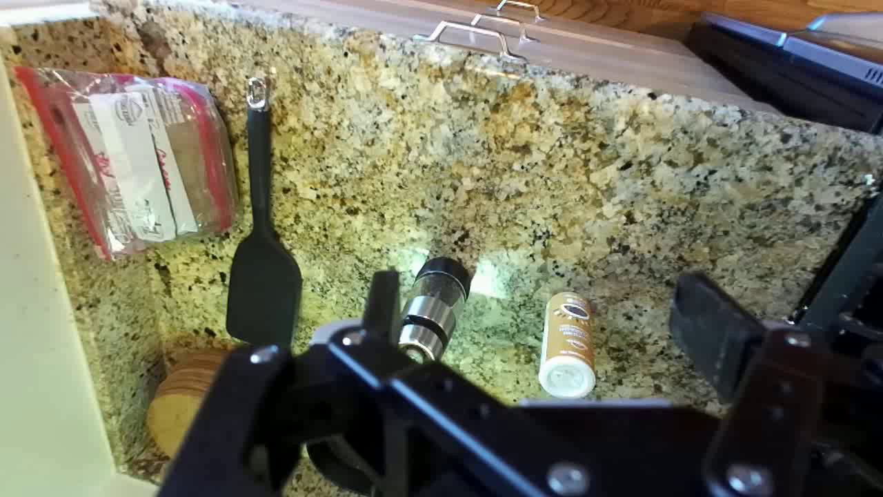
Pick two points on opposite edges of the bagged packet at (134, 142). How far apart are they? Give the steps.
Physical span ≈ 15.7 cm
Edge pixels: (65, 174), (214, 106)
Apparent span = √((214 − 65)² + (174 − 106)²) = 164 px
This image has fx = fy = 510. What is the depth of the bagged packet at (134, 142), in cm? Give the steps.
Distance = focal length × physical span / apparent span = 510 × 15.7 / 164 = 48.8 cm
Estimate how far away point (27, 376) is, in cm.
55.6
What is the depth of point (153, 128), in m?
0.489
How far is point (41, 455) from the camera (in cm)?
60.3
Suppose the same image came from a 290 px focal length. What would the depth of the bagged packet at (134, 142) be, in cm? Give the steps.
Distance = focal length × physical span / apparent span = 290 × 15.7 / 164 = 27.8 cm
